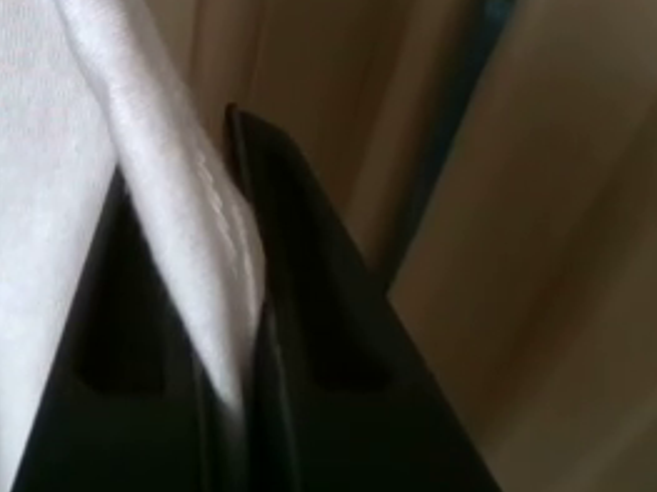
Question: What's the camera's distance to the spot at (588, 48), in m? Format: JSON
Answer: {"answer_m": 0.721}

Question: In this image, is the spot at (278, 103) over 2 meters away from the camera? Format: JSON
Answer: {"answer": false}

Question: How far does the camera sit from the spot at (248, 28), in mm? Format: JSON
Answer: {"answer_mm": 1010}

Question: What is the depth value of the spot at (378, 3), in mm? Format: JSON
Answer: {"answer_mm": 920}

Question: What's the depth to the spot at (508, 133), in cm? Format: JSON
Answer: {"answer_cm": 80.5}

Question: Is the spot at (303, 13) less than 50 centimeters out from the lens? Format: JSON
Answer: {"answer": false}

